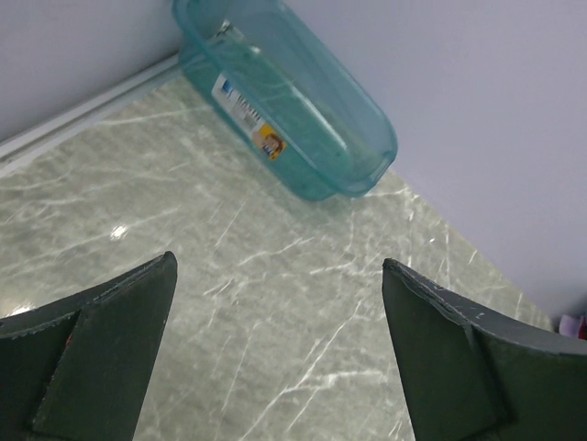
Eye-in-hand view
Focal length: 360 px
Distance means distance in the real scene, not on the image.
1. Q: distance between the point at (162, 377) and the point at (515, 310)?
70.3 cm.
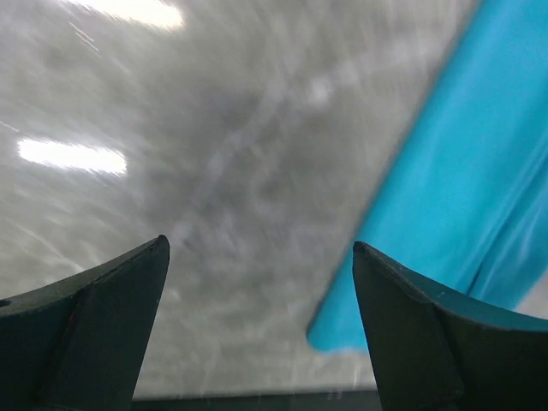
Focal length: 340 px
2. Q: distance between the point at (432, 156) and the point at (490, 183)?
6.5 cm.
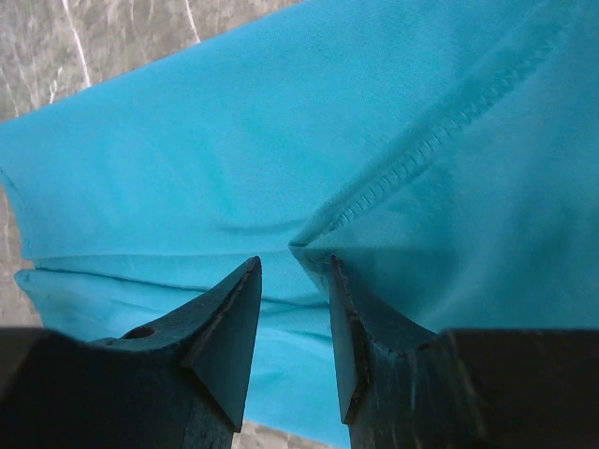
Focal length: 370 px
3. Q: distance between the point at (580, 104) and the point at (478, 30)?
4.1 cm.
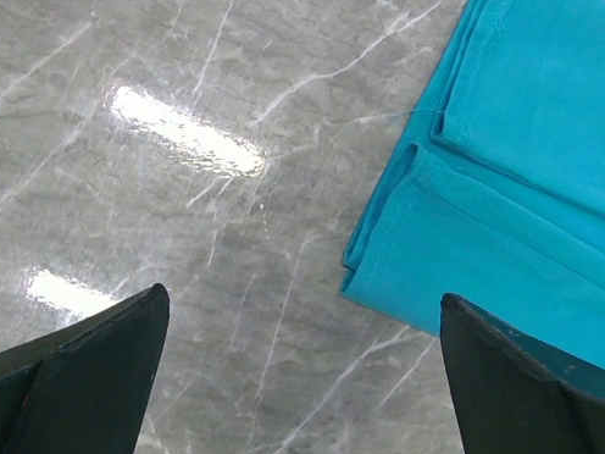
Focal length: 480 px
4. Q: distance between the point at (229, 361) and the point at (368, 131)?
15.1 cm.
